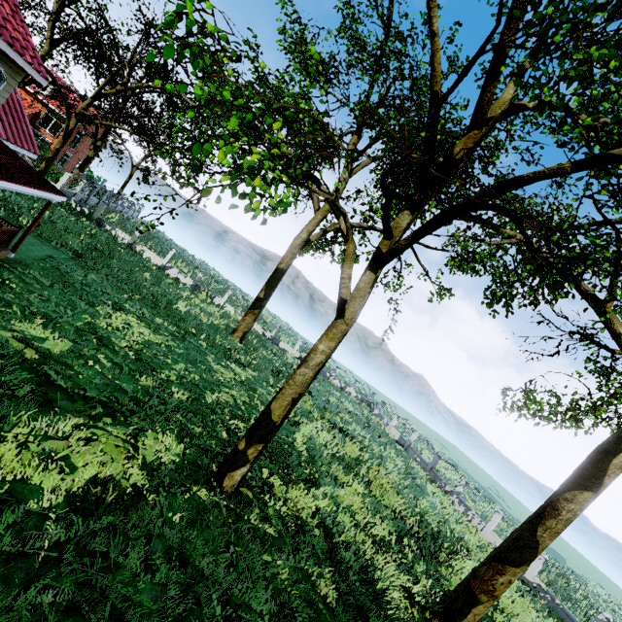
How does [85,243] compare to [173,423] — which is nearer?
[173,423]

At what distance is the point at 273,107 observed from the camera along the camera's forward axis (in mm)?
5426

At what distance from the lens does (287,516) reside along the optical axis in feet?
30.9

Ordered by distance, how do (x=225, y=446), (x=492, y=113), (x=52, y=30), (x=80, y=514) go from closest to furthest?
(x=80, y=514) < (x=492, y=113) < (x=225, y=446) < (x=52, y=30)

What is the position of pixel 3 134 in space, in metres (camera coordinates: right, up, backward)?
(-13.02, 7.47, -13.16)

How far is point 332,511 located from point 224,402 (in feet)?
20.0

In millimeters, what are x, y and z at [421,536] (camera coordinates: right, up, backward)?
(5118, -10484, -14430)

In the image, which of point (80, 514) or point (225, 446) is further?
point (225, 446)

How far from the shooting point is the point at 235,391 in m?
15.5

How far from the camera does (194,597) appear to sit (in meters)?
5.72

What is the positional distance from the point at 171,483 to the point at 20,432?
3323mm

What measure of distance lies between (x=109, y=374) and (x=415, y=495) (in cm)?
1793

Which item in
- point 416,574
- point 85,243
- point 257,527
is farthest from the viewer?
point 85,243

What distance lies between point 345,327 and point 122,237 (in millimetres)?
25949

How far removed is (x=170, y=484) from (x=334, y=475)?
327 inches

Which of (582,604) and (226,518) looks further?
(582,604)

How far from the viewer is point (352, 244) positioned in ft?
32.9

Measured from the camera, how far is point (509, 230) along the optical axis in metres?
13.7

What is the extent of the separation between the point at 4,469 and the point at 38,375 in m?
3.08

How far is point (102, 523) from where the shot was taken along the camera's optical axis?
574 cm

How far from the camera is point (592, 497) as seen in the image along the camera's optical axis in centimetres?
894

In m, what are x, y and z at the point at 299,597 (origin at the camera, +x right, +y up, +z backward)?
(-0.26, -6.70, -7.29)

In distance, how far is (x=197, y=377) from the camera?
46.1ft
